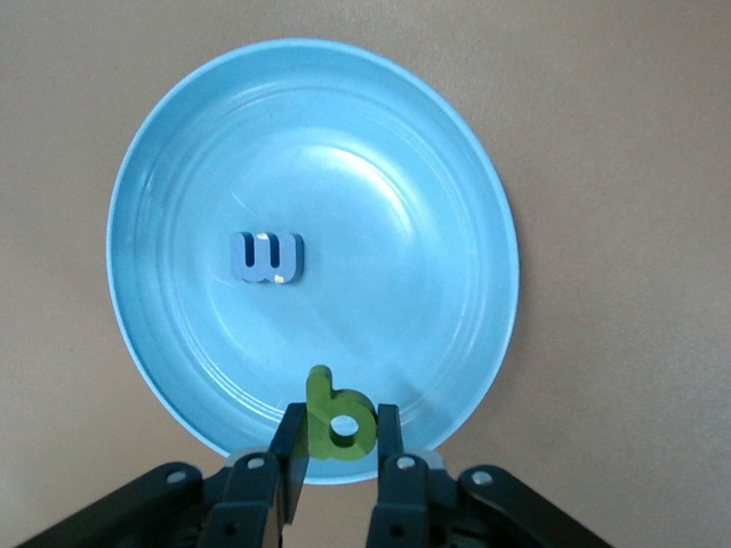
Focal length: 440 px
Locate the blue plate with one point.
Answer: (x=311, y=256)
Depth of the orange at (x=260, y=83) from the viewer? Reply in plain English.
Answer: The camera can't see the orange from here.
